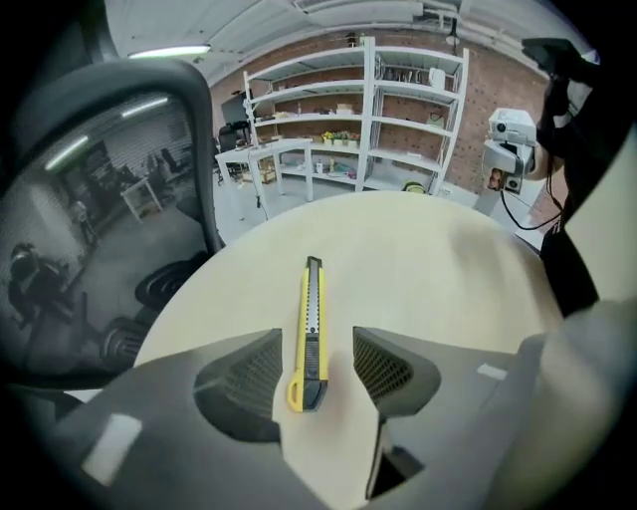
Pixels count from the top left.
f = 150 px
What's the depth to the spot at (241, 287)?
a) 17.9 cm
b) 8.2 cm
a
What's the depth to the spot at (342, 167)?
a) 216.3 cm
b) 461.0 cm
a
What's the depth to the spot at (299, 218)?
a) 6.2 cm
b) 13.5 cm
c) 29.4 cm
c
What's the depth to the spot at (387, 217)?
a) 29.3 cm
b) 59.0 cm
a
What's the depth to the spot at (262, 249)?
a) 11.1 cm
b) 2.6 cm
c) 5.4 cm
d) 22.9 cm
d
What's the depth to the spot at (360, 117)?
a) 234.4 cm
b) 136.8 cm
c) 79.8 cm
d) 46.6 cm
b
